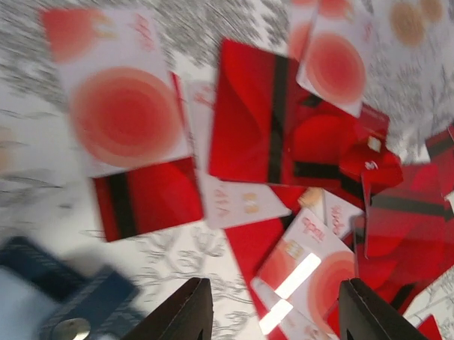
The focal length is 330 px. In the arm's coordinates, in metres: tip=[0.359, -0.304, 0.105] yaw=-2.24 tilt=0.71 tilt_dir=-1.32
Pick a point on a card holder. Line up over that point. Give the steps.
Card holder: at (34, 312)
Spot straight below the gripper: (199, 258)
Gap right in the picture ≈ -0.074 m
Gap up in the picture ≈ -0.016 m
Picture right, in the arm's axes = (cos(yaw), sin(yaw)) = (cos(-2.24), sin(-2.24)) = (-0.620, -0.784)
Picture up, in the arm's axes = (-sin(yaw), cos(yaw)) = (0.784, -0.620)
Move = gap right × picture right + gap up × picture up = -0.074 × (-0.620, -0.784) + (-0.016) × (0.784, -0.620) = (0.033, 0.068) m
Target = tip + move = (0.359, -0.304) + (0.033, 0.068) = (0.392, -0.236) m
Distance to move = √(0.033² + 0.068²) = 0.076 m
Already lined up (within 0.02 m)? 0.076 ≥ 0.02, so no
